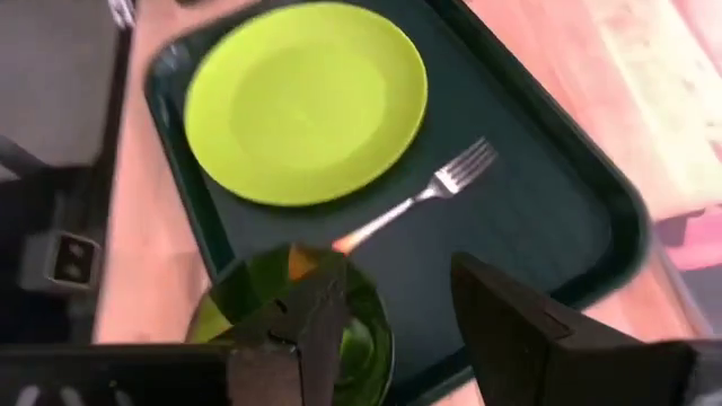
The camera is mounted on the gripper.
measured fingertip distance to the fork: 25.3 cm
